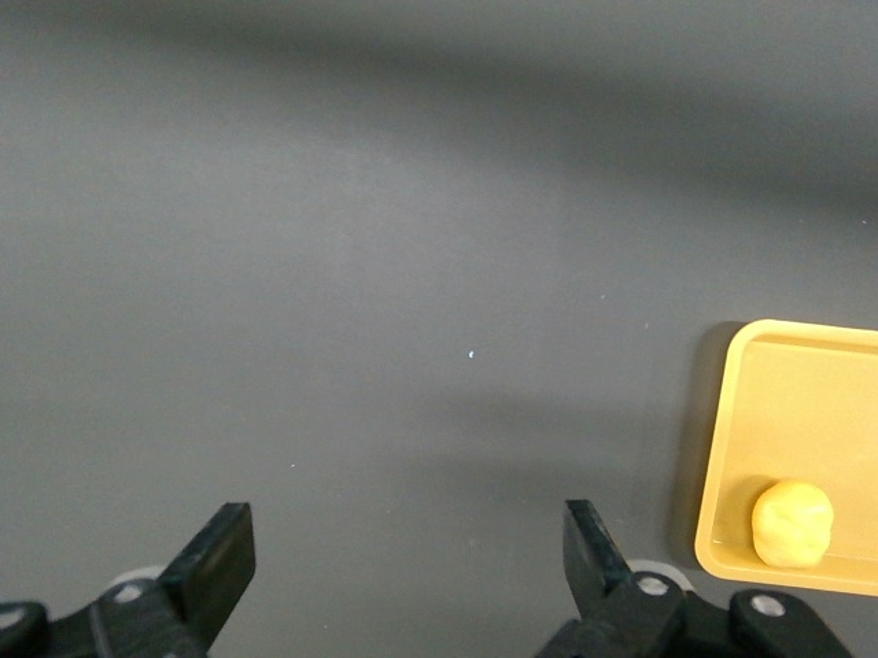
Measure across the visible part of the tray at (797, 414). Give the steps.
True span ≈ 26.3 cm
Edges: (784, 584), (812, 325)
Span in pixels = sqrt((812 - 784)^2 + (584 - 325)^2) = 261 px
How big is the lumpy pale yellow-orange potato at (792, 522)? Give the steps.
True span ≈ 8.3 cm
Edges: (790, 566), (795, 480)
Span in pixels = sqrt((795 - 790)^2 + (566 - 480)^2) = 86 px
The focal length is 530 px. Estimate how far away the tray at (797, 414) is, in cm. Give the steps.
Distance = focal length * true span / span in pixels = 530 * 26.3 / 261 = 53.4 cm
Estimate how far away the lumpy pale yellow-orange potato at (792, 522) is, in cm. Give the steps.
Distance = focal length * true span / span in pixels = 530 * 8.3 / 86 = 51.2 cm
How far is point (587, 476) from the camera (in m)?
0.55
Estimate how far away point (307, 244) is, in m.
0.53
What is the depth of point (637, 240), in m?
0.52
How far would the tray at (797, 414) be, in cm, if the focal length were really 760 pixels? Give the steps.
Distance = focal length * true span / span in pixels = 760 * 26.3 / 261 = 76.6 cm
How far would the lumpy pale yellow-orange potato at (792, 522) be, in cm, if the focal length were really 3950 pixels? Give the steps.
Distance = focal length * true span / span in pixels = 3950 * 8.3 / 86 = 381.2 cm
